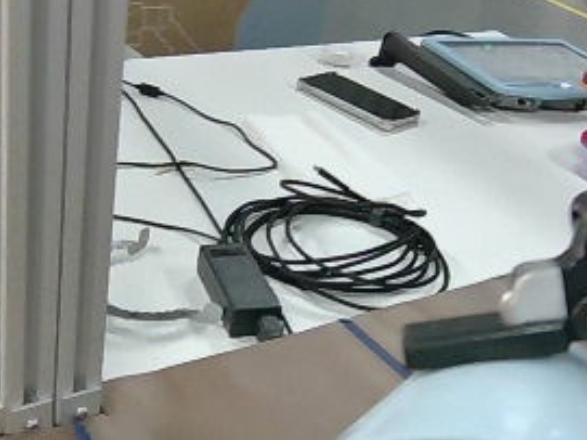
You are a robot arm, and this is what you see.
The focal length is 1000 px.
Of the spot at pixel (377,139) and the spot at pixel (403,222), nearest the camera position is the spot at pixel (403,222).
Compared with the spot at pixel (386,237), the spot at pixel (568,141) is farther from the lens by 0.313 meters.
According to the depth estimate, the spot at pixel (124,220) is 1.003 meters from the camera.
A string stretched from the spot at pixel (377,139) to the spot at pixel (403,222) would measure 0.235 meters.
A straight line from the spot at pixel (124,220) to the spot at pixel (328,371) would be 0.364 meters long.
